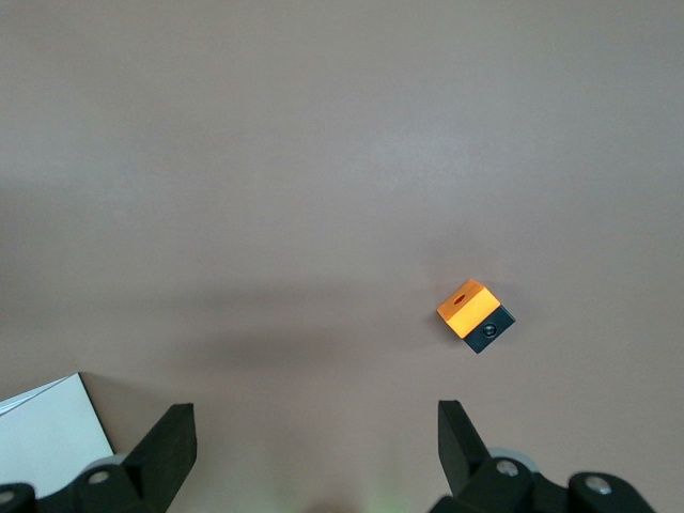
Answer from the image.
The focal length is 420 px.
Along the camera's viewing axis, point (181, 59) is 60.8 cm out.
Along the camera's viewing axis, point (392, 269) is 63.5 cm out.
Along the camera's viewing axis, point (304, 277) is 64.1 cm out.
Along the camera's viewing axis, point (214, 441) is 68.0 cm out.
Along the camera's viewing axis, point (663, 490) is 66.4 cm out.
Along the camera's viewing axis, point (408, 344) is 64.9 cm out.
